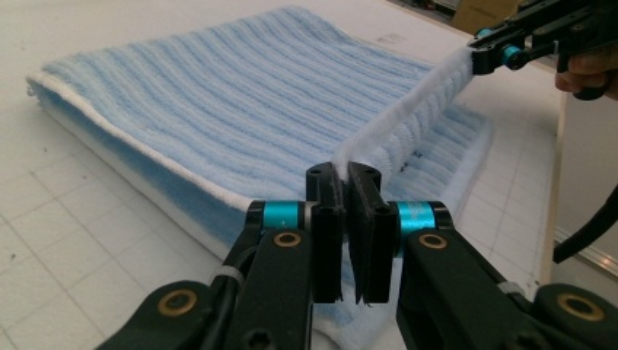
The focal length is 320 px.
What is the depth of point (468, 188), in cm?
22.3
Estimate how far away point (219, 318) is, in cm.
5.6
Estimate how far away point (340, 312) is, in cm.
13.9
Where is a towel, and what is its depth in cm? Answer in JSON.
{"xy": [212, 108], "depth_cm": 22.5}
